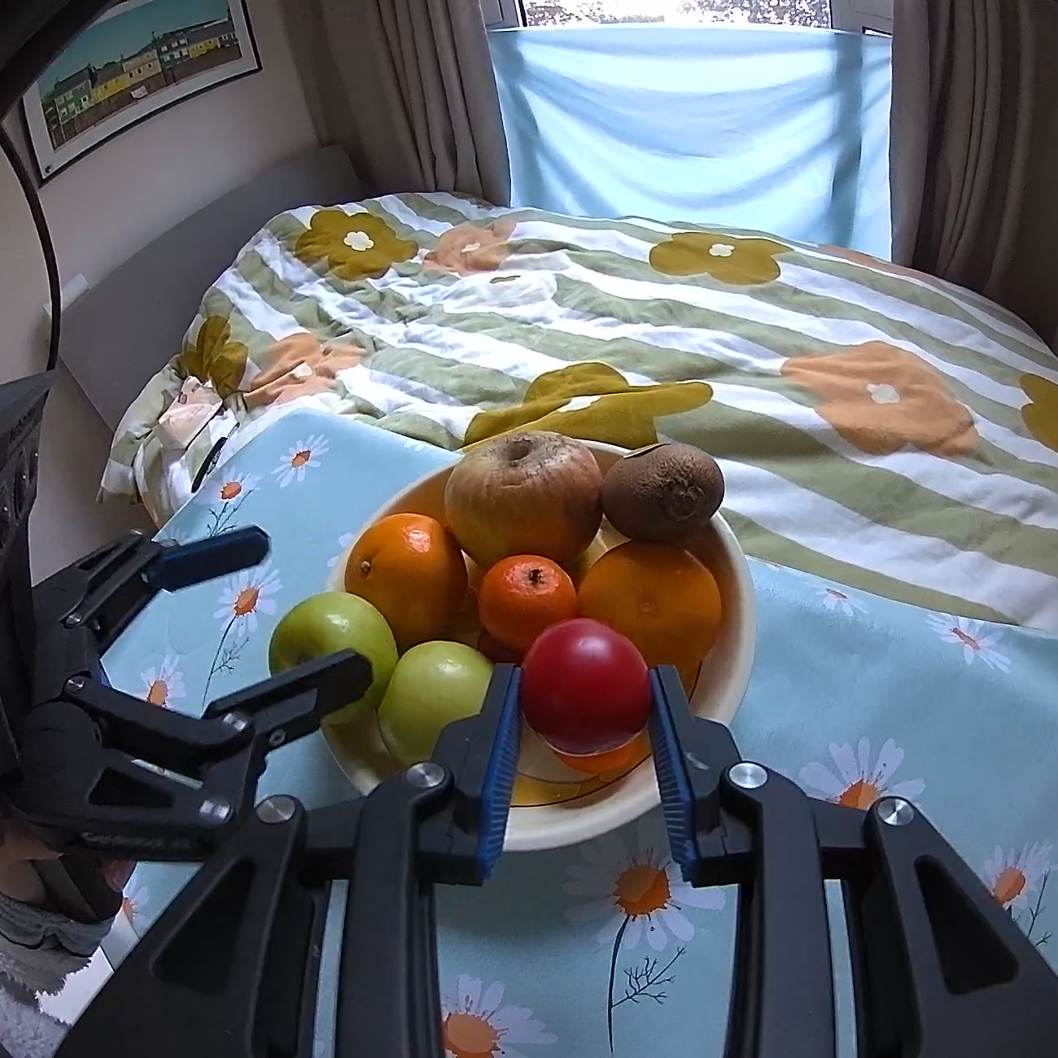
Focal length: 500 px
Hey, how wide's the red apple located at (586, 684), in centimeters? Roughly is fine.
3 cm
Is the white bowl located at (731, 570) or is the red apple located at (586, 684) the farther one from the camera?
the white bowl
